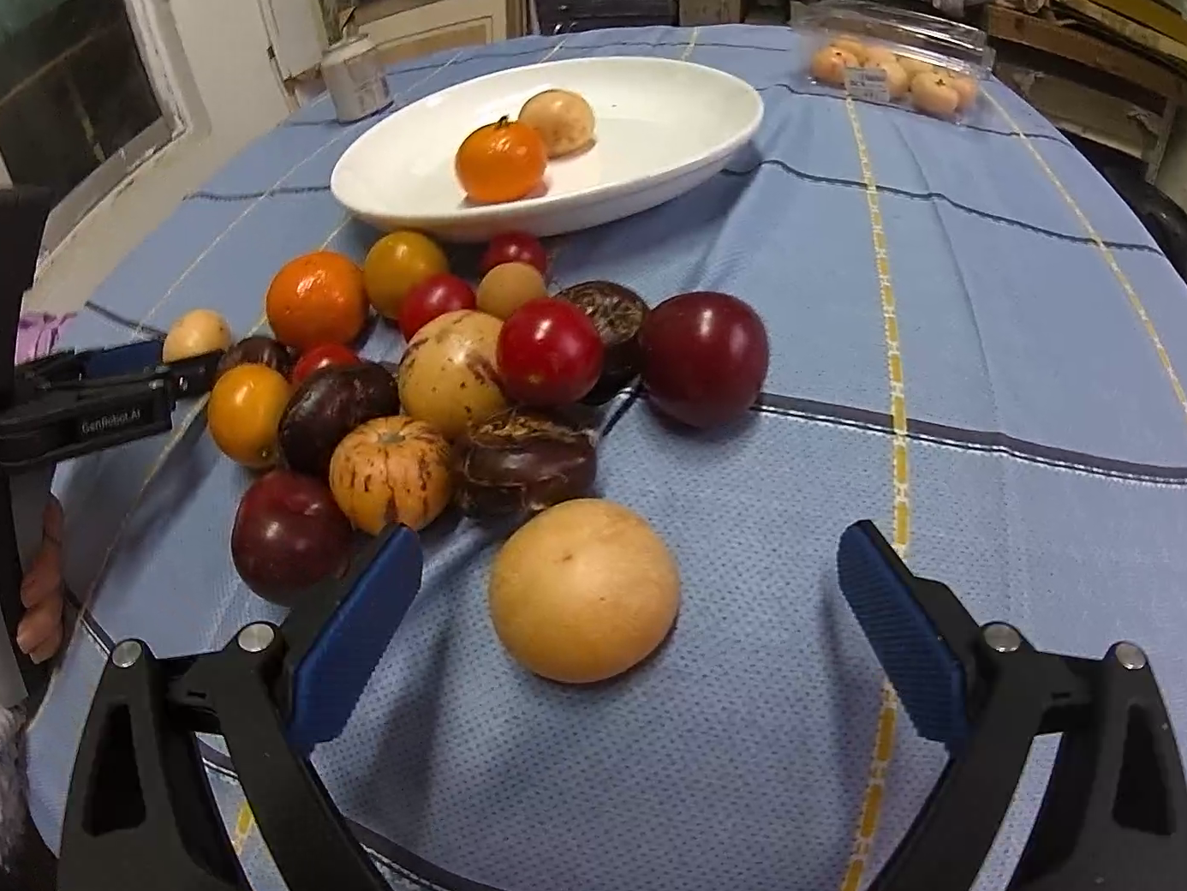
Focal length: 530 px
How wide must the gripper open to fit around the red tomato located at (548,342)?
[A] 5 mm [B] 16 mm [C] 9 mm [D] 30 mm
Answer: [D] 30 mm
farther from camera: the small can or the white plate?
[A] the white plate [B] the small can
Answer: [B] the small can
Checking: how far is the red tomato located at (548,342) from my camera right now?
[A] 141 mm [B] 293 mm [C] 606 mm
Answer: [A] 141 mm
